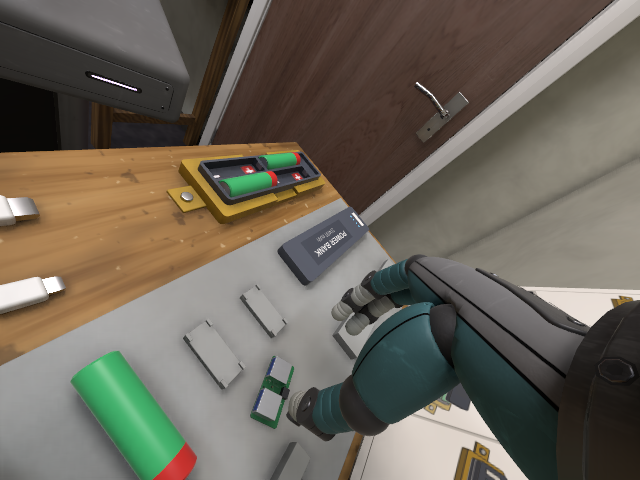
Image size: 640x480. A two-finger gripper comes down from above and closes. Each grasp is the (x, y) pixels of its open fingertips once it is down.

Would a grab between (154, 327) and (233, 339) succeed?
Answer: No

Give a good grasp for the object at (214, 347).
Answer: [[168, 396], [246, 322]]

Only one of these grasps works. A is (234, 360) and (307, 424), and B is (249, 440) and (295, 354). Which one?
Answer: B

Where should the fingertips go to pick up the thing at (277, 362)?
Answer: [[252, 442], [289, 349]]

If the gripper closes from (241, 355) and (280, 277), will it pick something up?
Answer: No

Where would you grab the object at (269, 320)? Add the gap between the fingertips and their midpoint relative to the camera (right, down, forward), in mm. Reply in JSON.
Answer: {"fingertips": [[233, 276], [294, 345]], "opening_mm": 73, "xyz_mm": [-45, 56, 189]}

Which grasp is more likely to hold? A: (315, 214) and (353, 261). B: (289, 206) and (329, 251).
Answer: A

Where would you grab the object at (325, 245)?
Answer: [[313, 219], [348, 261]]

